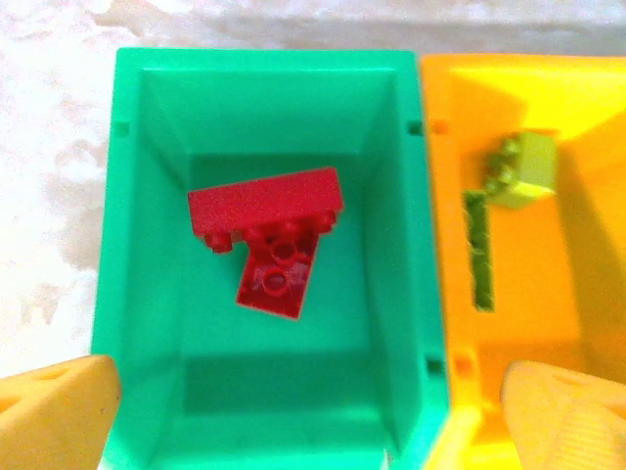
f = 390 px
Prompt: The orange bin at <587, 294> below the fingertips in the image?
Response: no

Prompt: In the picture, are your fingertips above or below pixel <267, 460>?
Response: above

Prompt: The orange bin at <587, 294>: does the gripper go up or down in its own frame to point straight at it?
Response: down

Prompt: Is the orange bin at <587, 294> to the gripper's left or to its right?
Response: right

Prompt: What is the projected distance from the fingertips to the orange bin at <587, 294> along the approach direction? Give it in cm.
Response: 10.7

